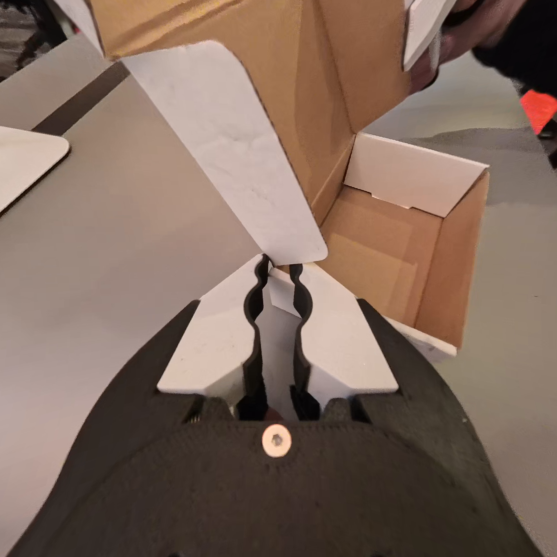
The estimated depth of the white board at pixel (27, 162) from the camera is 0.264 m.
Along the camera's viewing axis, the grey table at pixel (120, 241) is 0.216 m out.
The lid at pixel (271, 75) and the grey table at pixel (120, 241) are 0.184 m apart.
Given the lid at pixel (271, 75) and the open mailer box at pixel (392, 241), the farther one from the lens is the open mailer box.
